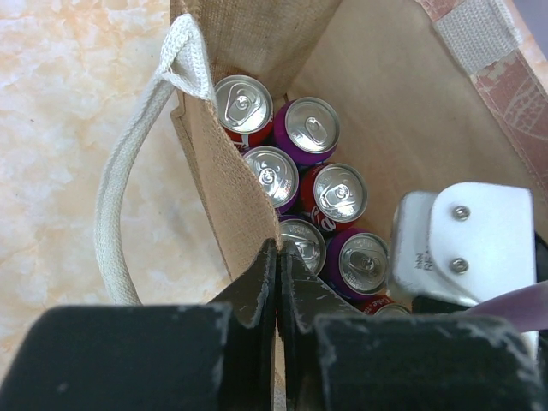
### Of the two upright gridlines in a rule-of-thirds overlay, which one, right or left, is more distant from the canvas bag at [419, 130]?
left

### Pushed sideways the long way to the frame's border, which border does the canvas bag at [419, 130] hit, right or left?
left

